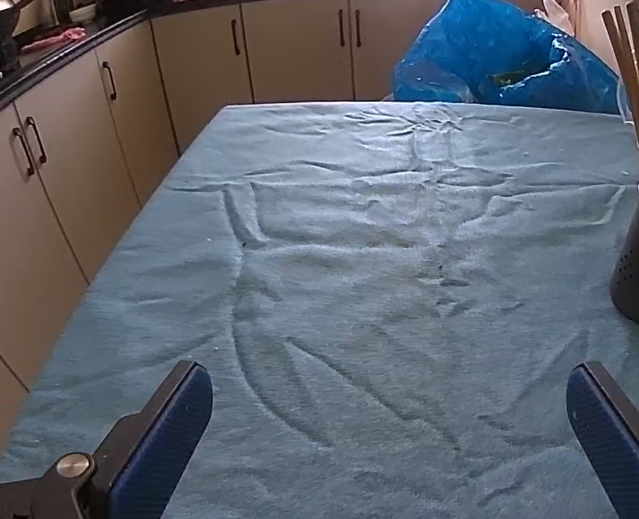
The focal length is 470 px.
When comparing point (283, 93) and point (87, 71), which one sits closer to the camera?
point (87, 71)

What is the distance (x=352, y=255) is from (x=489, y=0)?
65.8 centimetres

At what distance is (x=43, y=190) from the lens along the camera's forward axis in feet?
3.404

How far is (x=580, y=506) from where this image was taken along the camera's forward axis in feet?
0.663

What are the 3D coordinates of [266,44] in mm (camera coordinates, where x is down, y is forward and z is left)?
(-727, 1470, 199)

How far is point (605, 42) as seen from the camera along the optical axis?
935 mm

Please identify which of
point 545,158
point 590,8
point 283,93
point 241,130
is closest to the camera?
point 545,158

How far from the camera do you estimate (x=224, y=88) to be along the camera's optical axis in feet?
5.242

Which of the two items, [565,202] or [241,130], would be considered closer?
[565,202]

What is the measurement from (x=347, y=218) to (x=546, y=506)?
0.970ft

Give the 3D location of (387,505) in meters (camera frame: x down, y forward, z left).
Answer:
(0.134, 0.227, -0.033)

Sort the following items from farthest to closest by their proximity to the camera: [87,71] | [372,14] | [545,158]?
[372,14] > [87,71] > [545,158]

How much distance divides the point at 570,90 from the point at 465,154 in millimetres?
295

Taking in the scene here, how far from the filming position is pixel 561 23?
3.412ft

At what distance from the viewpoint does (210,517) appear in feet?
0.748

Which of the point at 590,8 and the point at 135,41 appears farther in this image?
the point at 135,41

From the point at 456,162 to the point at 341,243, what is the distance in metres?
0.182

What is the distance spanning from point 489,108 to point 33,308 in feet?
3.599

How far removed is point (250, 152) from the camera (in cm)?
54.6

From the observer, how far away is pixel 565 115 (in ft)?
1.872

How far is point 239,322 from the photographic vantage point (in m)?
0.342

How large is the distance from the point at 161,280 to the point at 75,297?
38.84 inches

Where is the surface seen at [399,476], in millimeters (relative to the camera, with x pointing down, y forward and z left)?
(122, 239, -41)
